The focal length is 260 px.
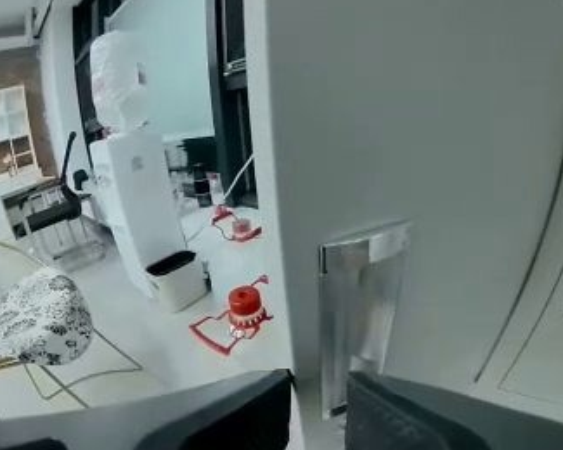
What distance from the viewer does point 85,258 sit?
197.7 centimetres

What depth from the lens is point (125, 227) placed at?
1.214m

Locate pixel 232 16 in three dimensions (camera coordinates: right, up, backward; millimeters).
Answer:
(-275, 1051, -1150)

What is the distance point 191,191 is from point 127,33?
2.978ft

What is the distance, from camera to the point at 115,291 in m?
1.487

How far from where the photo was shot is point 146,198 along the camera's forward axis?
1.240m

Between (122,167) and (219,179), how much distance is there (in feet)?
1.490

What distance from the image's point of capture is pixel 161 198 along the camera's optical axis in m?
1.300

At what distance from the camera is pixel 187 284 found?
1.274m

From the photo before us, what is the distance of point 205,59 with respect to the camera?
138.0cm

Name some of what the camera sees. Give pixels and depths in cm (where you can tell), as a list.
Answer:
- white locker door (397, 75)
- dispenser (137, 196): 120.4 cm

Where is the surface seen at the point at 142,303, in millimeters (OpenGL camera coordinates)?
(-769, -416, -1342)

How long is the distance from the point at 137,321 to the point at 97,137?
8.385 ft

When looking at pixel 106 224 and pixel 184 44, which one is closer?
pixel 184 44

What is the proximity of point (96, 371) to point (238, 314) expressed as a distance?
0.937m

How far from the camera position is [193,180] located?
1546 millimetres

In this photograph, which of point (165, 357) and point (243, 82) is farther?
point (243, 82)

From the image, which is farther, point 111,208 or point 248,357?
point 111,208
